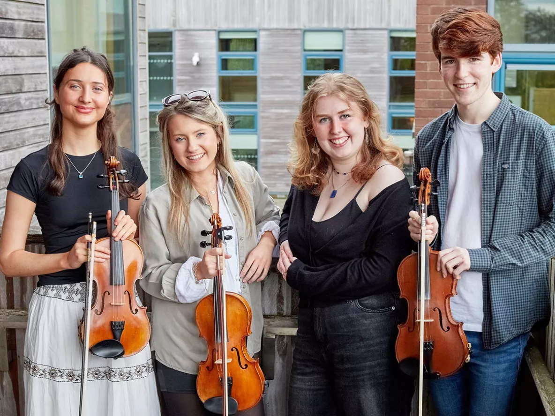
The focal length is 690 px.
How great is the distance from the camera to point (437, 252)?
7.10 ft

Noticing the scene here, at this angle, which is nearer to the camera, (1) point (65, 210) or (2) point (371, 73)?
(1) point (65, 210)

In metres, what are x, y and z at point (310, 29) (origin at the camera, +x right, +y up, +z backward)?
(0.79, 4.32, -16.64)

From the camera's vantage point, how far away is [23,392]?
9.52 feet

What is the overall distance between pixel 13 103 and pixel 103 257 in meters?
2.81

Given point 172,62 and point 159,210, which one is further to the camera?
point 172,62

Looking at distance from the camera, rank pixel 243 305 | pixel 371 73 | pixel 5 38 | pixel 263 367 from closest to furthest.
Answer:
pixel 243 305, pixel 263 367, pixel 5 38, pixel 371 73

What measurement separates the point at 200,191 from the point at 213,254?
1.13ft

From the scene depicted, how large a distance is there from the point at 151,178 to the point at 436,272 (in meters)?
7.11

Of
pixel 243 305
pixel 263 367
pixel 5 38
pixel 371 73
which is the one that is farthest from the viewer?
pixel 371 73

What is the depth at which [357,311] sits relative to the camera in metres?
2.22

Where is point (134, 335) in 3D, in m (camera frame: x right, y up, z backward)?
(-0.47, -0.42, -2.26)

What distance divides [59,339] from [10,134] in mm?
2601

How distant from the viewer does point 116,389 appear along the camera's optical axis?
231 centimetres

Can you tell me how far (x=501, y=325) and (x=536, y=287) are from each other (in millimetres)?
211

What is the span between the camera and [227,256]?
2205mm

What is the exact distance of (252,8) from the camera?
1650cm

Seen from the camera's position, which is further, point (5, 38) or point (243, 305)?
point (5, 38)

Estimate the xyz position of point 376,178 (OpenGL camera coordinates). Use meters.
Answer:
(0.32, 0.10, -2.25)

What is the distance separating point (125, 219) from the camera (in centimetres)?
220

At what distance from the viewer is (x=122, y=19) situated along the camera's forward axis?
7.18m

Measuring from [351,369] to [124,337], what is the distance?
29.3 inches

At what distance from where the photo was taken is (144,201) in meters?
2.44
